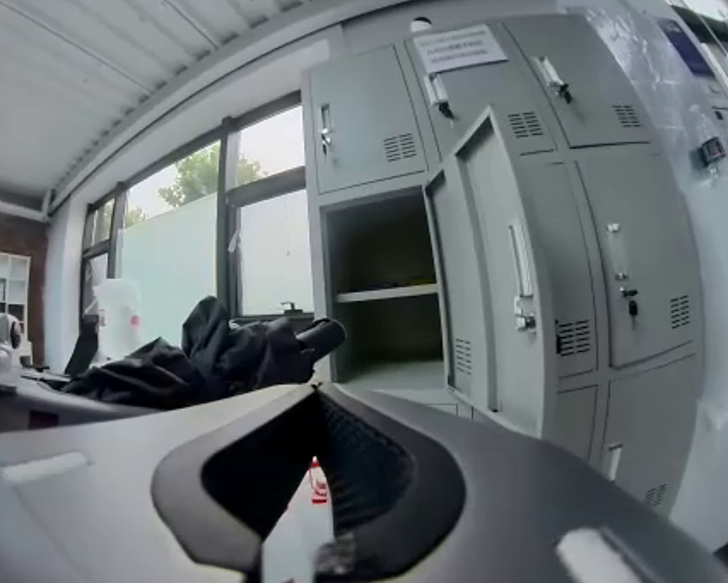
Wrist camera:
**Question:** When you look at this picture and think about how far things are from the camera, which would you say is nearer, the surface at (450,127) or the umbrella near (219,347)?
**Answer:** The umbrella near (219,347).

**Question:** The surface at (265,235) is less than 0.6 m from camera, true?
**Answer:** No.

**Question:** Can you estimate how far the surface at (328,269) is from the umbrella near (219,347)? (Unit: m) A rough figure will do.
**Answer:** 0.43 m.

**Question:** Please tell me the depth of the surface at (86,178) as seen from the camera. (Unit: m) A rough figure will do.
**Answer:** 1.67 m.

**Question:** Find the depth of the surface at (260,270). (Unit: m) A rough figure will do.
**Answer:** 1.44 m.

**Question:** camera-to-surface at (146,323) minus camera-to-surface at (328,269)? (Unit: m) A rough figure will do.
**Answer:** 1.12 m.

**Question:** Say how far the surface at (450,127) is from the surface at (265,235). (Unit: m) A rough figure will do.
**Answer:** 1.22 m.

**Question:** At what distance from the camera does the surface at (347,433) appear? (Unit: m) A rough figure will do.
**Answer:** 0.09 m.

